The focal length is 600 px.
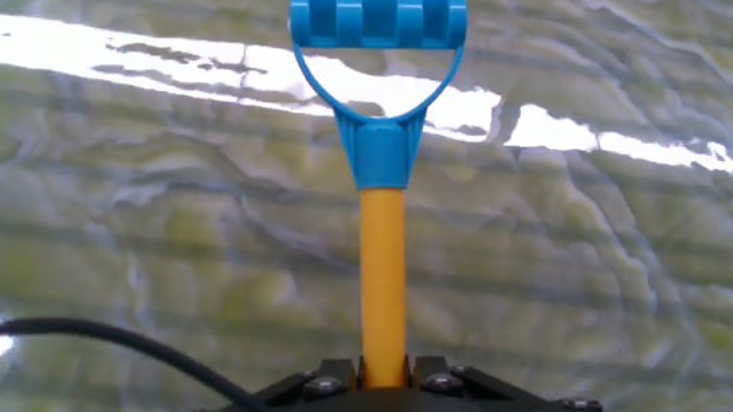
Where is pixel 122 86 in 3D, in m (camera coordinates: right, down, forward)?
(-0.148, -0.073, 0.377)

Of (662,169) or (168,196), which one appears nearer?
(168,196)

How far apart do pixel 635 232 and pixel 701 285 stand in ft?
0.162

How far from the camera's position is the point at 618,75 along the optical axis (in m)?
0.411

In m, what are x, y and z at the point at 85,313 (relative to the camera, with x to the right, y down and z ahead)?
(-0.149, 0.057, 0.331)

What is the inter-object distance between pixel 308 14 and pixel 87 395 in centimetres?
24.9

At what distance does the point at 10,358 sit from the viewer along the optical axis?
321mm

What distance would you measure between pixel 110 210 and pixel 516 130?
0.250 meters

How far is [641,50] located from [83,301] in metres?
0.389

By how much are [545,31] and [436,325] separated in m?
0.220

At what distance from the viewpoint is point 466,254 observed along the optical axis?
0.359 meters

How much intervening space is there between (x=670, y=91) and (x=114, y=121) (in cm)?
36.2

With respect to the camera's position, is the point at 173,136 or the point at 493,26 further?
the point at 493,26

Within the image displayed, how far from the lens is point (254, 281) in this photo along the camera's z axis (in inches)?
13.54

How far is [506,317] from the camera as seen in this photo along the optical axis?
348 millimetres

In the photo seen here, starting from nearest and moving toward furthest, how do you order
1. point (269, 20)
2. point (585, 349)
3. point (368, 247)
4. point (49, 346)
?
point (368, 247)
point (49, 346)
point (585, 349)
point (269, 20)

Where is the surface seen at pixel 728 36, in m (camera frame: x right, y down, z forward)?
(0.263, -0.123, 0.430)

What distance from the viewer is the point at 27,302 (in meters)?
0.331

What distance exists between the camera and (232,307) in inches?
13.31

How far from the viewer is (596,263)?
0.363 metres

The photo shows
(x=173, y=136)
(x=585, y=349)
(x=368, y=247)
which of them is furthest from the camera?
(x=173, y=136)

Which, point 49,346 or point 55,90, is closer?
point 49,346

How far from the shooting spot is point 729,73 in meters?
0.419
